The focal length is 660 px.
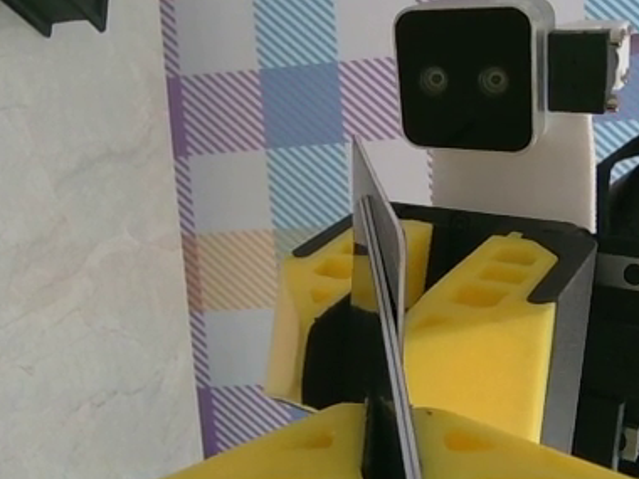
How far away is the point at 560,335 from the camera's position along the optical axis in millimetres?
132

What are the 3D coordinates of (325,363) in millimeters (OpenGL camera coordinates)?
(1, -24, -129)

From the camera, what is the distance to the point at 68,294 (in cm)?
48.0

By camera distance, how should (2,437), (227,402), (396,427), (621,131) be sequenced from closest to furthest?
(396,427) < (2,437) < (621,131) < (227,402)

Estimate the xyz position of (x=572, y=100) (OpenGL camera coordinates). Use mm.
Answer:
(70, 38, -174)

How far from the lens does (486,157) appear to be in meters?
0.19

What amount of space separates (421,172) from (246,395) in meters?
0.32

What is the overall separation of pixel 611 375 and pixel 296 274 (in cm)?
9.3

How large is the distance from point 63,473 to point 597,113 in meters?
0.43

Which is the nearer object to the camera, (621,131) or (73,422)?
(73,422)

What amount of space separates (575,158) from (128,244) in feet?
1.49

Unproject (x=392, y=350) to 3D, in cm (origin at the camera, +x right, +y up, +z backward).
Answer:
(0.9, -1.3, -8.1)

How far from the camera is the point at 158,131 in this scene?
0.64m

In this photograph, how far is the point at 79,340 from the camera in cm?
49.2

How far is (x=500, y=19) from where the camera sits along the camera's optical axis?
173mm

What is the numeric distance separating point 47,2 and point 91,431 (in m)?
0.30

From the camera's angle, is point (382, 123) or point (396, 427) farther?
point (382, 123)

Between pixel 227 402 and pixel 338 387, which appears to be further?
pixel 227 402

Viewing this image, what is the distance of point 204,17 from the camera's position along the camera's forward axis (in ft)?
2.37

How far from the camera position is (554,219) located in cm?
18.8

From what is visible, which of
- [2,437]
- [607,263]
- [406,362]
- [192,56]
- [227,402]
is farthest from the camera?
[227,402]

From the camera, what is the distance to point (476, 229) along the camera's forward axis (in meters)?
0.19

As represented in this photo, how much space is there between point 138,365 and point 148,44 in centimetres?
29.2
